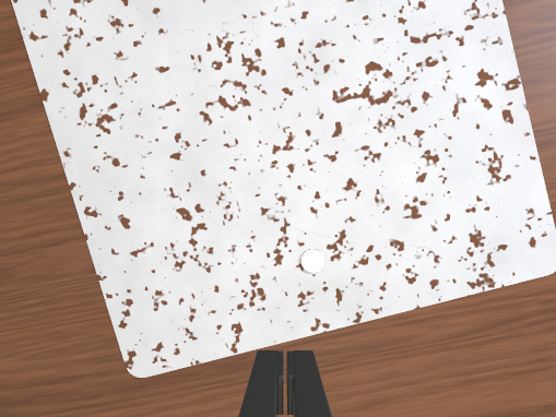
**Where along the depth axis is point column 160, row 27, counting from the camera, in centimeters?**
30.5 cm

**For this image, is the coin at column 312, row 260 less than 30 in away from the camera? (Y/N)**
Y

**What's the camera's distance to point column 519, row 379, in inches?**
12.6 in

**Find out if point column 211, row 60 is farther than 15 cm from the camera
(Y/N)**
Y

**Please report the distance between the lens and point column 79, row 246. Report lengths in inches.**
12.9 in

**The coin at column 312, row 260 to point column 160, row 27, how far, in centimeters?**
24.3 cm

